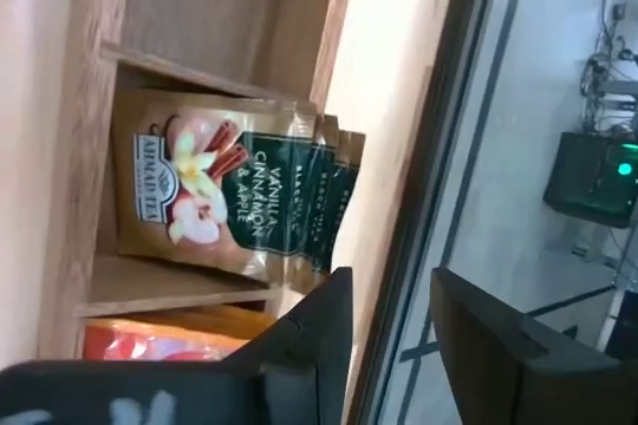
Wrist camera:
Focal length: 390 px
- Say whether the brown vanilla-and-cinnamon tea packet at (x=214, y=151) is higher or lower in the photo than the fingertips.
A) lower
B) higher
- B) higher
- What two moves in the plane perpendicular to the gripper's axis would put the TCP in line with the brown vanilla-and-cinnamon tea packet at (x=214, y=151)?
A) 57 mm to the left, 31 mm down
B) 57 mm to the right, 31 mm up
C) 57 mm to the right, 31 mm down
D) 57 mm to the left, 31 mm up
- D) 57 mm to the left, 31 mm up
